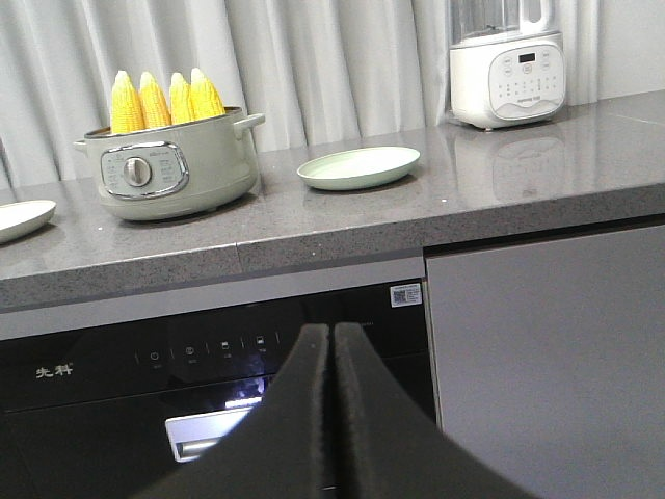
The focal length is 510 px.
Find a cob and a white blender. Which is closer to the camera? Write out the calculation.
Cob: at (126, 103), depth ≈ 82.9 cm
White blender: at (506, 52), depth ≈ 97.2 cm
Depths: 82.9 < 97.2
Closer: cob
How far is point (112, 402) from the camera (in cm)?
71.8
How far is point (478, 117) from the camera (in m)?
1.048
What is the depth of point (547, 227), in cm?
62.7
